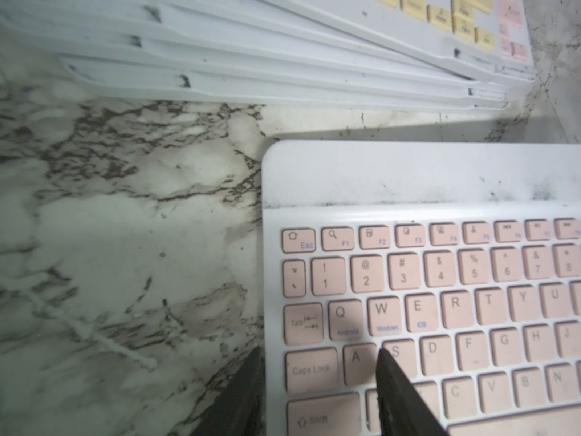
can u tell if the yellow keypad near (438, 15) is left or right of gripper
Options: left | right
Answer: right
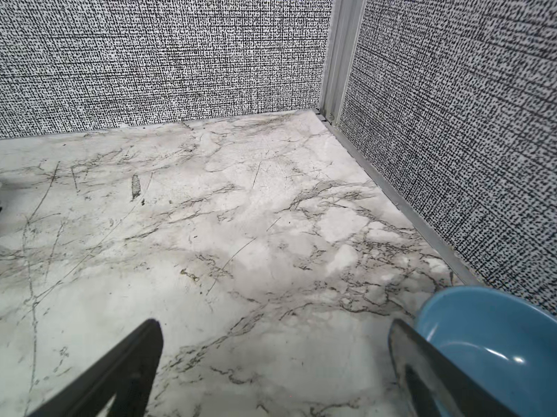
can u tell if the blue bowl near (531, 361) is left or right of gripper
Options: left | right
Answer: right
